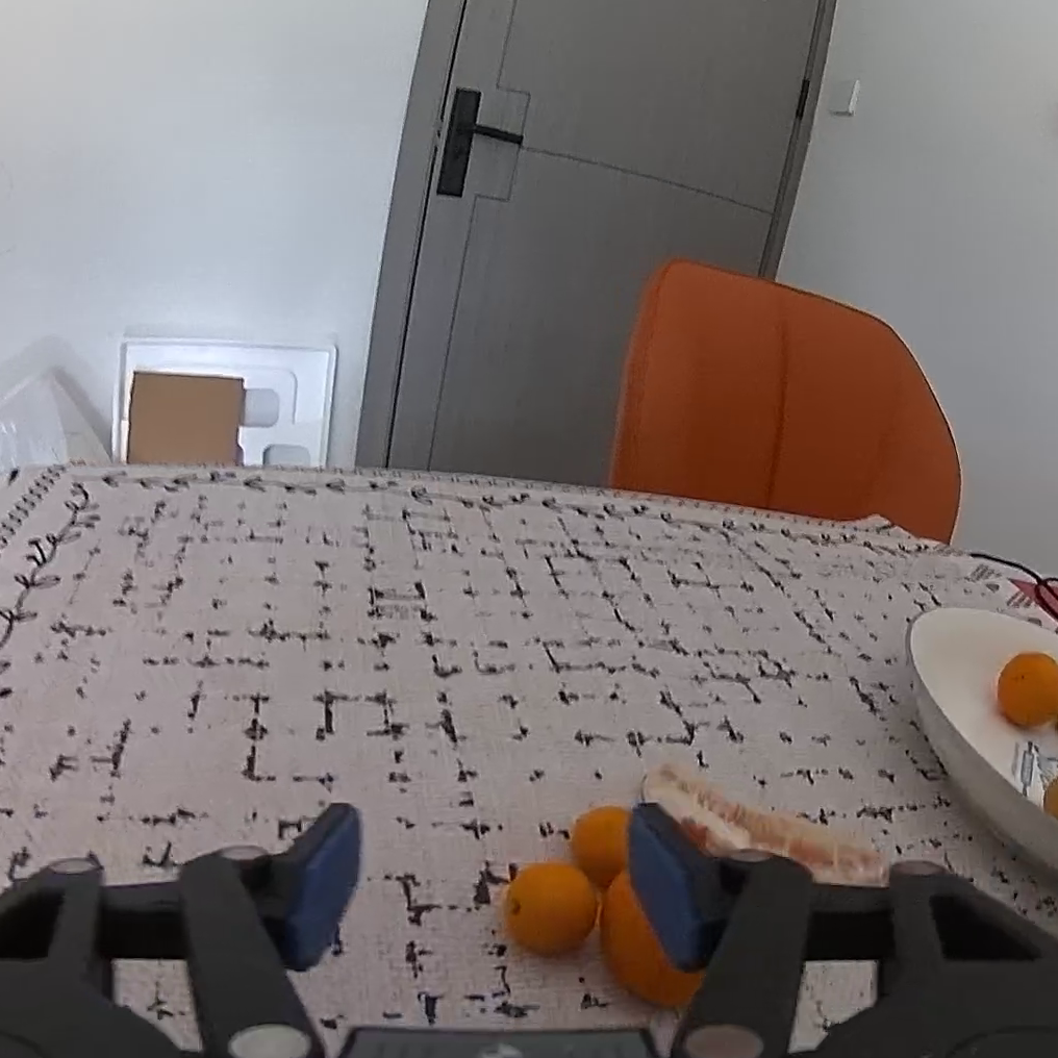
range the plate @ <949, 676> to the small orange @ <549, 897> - 0.26 metres
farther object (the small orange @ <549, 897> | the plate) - The plate
